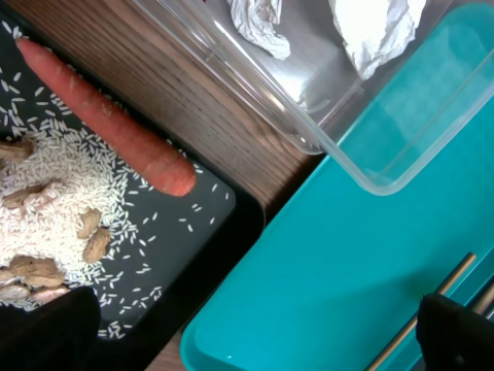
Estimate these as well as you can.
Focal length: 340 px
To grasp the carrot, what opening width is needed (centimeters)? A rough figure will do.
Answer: 2
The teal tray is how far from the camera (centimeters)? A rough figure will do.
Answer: 34
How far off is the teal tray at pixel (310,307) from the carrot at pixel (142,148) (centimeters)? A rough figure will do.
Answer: 23
